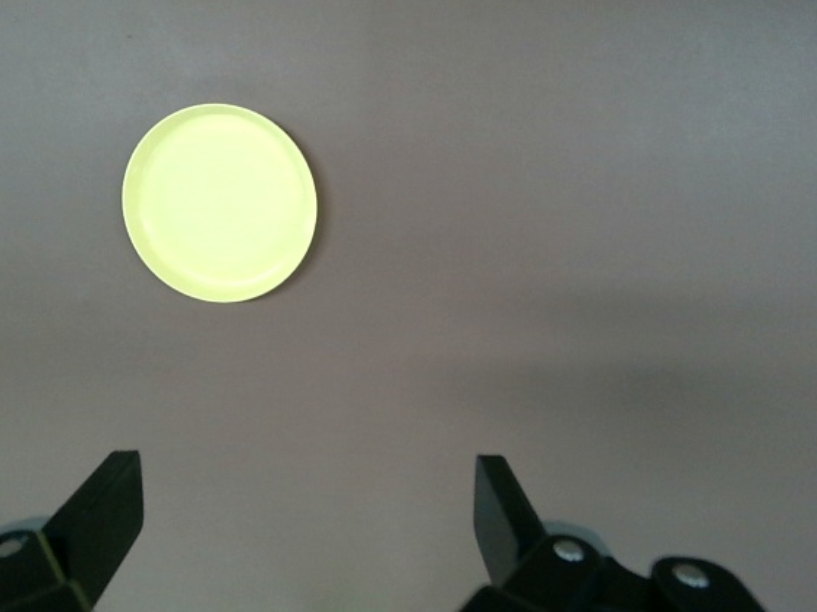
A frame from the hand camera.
Where along the depth axis is the yellow plate, counting from the camera? (in cm) Answer in a sentence.
Answer: I'd say 54.0 centimeters.
Am I right that the yellow plate is wider than 12 centimeters?
Answer: Yes
